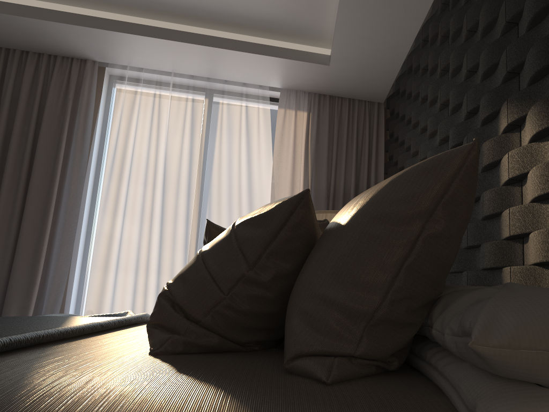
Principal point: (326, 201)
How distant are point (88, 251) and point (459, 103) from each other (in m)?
2.93

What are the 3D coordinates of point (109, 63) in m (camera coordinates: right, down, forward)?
(-1.78, -1.13, 3.86)

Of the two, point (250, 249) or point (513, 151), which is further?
point (513, 151)

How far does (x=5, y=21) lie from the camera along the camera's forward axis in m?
3.29

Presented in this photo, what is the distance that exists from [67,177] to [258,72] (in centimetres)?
169

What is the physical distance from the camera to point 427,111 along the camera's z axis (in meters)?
2.86

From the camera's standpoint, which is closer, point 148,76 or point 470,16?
point 470,16

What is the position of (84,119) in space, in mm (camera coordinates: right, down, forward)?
(-1903, -644, 3710)

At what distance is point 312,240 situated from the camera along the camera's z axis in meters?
1.16

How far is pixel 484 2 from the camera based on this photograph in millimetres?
2053

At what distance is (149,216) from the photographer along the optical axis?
3.70 metres

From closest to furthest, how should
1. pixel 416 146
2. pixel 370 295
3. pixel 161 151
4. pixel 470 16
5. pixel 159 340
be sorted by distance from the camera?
pixel 370 295, pixel 159 340, pixel 470 16, pixel 416 146, pixel 161 151

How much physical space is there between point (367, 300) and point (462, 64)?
5.62 feet

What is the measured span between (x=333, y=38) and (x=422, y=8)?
0.76 meters

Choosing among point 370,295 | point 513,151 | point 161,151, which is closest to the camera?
point 370,295

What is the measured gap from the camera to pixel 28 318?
1628 mm

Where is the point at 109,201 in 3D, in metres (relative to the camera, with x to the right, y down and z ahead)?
(-1.68, 0.01, 3.66)

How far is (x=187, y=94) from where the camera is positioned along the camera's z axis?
3977 mm

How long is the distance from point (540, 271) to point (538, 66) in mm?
637

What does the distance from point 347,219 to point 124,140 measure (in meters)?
3.25

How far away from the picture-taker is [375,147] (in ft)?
13.8

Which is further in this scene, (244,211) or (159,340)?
(244,211)

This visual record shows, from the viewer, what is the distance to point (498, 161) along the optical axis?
178 centimetres
